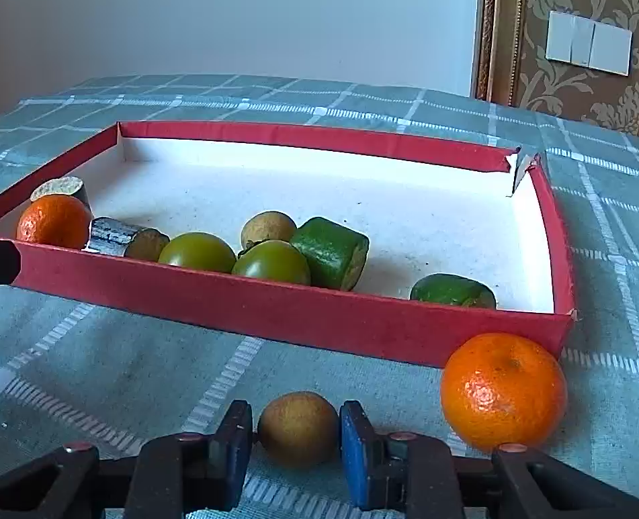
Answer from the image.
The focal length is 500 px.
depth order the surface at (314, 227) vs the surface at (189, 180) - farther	The surface at (189, 180).
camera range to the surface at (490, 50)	0.742 m.
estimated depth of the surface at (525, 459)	0.082 m.
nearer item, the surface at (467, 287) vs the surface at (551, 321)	The surface at (551, 321).
